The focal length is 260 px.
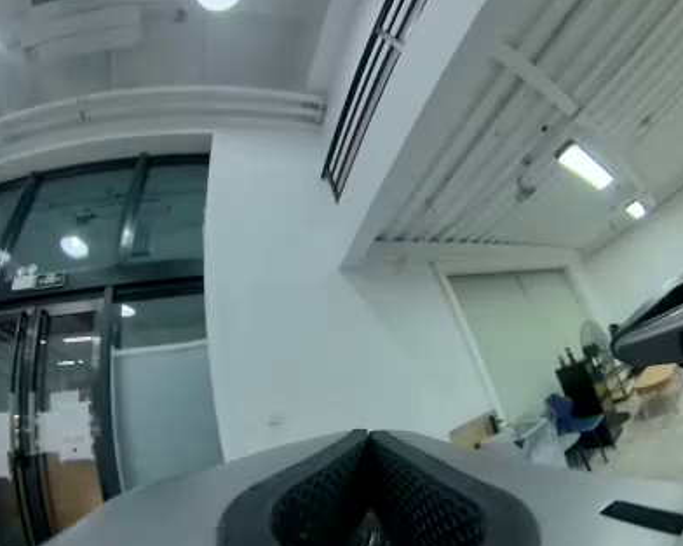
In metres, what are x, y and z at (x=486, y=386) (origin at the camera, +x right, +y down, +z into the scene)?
(1.401, 1.082, 2.176)

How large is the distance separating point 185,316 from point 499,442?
291.2 cm

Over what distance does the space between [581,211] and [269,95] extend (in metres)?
4.657

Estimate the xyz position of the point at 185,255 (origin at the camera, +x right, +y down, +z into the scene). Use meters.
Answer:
(-1.549, -0.196, 2.463)

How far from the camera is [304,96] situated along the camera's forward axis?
10.673 feet

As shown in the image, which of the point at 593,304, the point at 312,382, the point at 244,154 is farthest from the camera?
the point at 593,304

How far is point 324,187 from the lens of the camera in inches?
120.36

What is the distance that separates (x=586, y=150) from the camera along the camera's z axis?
59.79 inches

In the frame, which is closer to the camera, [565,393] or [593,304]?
[565,393]

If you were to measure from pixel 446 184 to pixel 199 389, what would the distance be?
2.671m

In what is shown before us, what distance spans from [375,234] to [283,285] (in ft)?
2.886

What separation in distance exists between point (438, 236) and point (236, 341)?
2.346m

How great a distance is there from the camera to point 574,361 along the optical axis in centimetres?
224.3

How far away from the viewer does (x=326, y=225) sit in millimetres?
2727

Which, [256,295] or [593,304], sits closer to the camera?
[256,295]

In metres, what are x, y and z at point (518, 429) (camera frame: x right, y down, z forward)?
(1.575, 1.386, 1.807)

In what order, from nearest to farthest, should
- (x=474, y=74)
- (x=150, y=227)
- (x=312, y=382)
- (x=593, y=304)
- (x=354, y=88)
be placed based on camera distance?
(x=474, y=74)
(x=312, y=382)
(x=354, y=88)
(x=150, y=227)
(x=593, y=304)

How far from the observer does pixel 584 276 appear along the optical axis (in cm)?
409.9

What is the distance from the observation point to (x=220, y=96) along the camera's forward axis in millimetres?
2950

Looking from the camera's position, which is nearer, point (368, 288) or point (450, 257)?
point (368, 288)

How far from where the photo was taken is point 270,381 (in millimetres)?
1759

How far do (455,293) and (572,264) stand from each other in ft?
11.164

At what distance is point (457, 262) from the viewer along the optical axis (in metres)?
2.990
